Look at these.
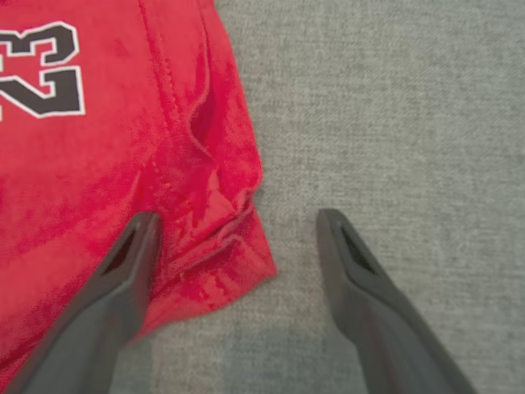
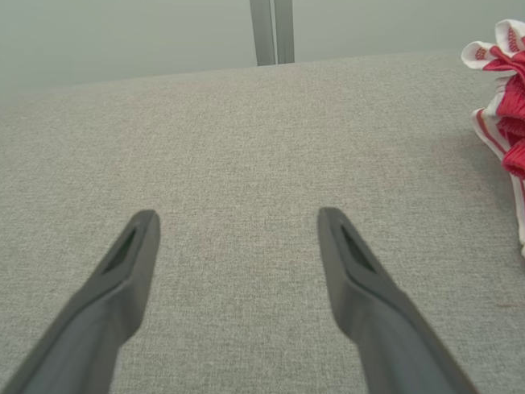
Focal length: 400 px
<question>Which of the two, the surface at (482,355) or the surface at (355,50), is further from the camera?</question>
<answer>surface at (355,50)</answer>
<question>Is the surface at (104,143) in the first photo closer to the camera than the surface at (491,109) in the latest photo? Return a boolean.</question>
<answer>true</answer>
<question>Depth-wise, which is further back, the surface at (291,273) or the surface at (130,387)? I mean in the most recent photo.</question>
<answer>surface at (291,273)</answer>
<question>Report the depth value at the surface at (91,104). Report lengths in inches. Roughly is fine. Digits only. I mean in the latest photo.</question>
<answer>17</answer>
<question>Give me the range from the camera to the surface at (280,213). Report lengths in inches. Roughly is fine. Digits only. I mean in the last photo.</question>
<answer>10</answer>
